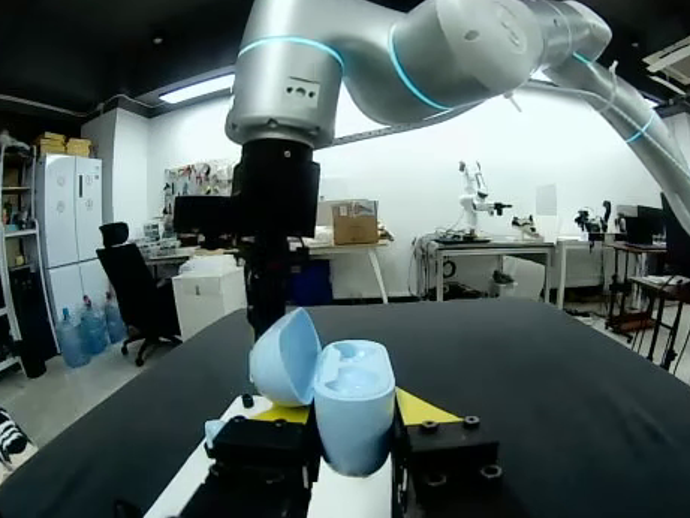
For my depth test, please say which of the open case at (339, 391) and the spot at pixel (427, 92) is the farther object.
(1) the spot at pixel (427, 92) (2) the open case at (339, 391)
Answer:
(1) the spot at pixel (427, 92)
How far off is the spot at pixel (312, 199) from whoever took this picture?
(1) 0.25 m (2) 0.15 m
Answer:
(1) 0.25 m
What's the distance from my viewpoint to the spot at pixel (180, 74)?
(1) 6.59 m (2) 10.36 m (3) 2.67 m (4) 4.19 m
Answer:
(3) 2.67 m
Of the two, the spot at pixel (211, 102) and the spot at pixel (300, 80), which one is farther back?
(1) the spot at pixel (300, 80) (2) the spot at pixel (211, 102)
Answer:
(2) the spot at pixel (211, 102)
